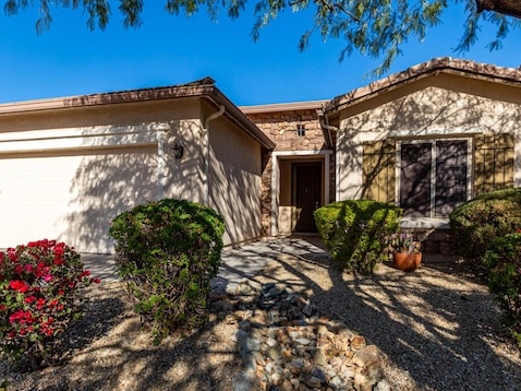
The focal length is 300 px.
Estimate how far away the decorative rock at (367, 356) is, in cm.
270.3
